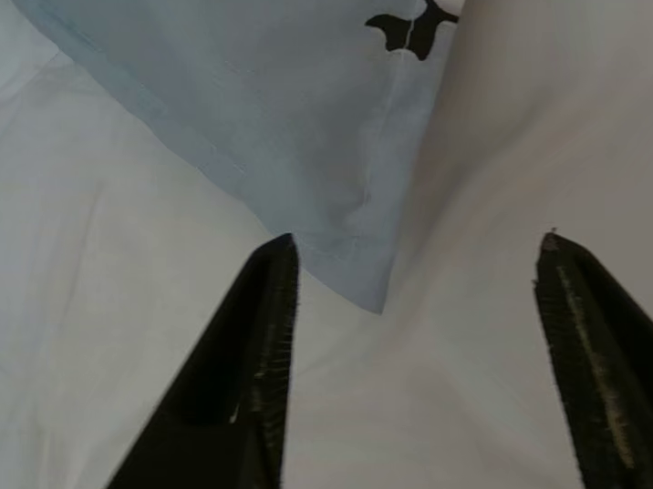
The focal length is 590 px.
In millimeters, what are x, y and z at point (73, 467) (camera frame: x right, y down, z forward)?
(-114, 101, 268)

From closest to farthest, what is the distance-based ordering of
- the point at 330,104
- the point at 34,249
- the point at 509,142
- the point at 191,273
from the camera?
the point at 330,104 < the point at 509,142 < the point at 191,273 < the point at 34,249

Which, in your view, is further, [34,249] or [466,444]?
[34,249]

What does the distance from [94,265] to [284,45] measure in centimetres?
16.8

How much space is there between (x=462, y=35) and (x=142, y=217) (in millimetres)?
164

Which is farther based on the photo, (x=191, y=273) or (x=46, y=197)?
(x=46, y=197)

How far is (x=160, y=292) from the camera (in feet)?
0.874

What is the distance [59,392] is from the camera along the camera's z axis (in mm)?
282

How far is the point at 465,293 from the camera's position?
20.2 centimetres

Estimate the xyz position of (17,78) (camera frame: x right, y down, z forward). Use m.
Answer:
(-0.175, -0.094, 0.351)

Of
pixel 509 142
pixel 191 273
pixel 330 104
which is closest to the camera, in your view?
pixel 330 104

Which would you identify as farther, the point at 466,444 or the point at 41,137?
the point at 41,137

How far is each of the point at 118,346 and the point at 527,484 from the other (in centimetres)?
18.6

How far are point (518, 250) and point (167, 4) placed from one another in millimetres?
134

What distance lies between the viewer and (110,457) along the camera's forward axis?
0.259 metres

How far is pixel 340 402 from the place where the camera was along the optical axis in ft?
0.707

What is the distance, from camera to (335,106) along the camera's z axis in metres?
0.173

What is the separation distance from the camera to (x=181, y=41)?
0.178 metres

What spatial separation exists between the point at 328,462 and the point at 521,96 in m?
0.151

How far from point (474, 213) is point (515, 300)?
1.37 inches

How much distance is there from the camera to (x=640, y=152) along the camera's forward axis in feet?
0.608

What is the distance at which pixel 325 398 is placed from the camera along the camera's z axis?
0.717 feet

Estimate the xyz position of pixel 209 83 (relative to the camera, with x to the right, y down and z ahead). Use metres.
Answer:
(-0.034, -0.048, 0.179)
